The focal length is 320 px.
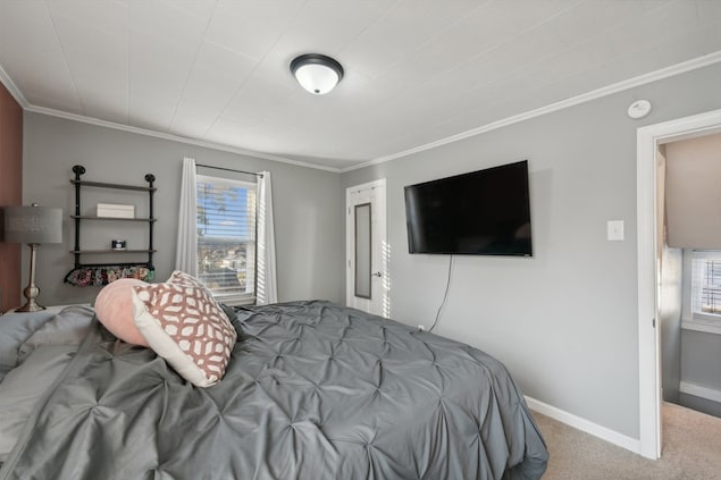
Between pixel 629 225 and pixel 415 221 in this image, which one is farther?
pixel 415 221

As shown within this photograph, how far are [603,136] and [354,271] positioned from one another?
10.3ft

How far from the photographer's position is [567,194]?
2483mm

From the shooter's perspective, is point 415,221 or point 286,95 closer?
point 286,95

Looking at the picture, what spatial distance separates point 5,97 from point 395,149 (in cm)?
328

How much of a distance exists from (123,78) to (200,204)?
62.3 inches

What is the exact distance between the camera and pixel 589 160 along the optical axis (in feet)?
7.75

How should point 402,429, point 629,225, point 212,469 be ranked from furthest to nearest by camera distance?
point 629,225 → point 402,429 → point 212,469

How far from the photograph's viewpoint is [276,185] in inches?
162

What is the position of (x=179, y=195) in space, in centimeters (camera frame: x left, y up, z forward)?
(192, 47, 336)

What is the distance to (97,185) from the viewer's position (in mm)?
2904

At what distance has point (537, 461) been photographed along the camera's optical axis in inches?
65.5

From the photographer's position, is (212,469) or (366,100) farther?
(366,100)

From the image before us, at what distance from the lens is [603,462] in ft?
6.69

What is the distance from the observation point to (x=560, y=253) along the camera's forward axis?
2528 mm

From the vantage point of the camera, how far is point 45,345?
116cm

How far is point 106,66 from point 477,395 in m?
2.89

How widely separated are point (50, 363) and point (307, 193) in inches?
141

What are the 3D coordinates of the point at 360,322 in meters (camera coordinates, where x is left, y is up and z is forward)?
(0.00, -0.59, 2.24)

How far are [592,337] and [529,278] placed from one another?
598mm

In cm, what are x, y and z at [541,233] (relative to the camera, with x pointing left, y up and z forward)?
(-150, 6, 263)

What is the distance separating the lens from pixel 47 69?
2.06 metres

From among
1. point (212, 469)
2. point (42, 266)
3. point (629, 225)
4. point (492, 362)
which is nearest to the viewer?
point (212, 469)
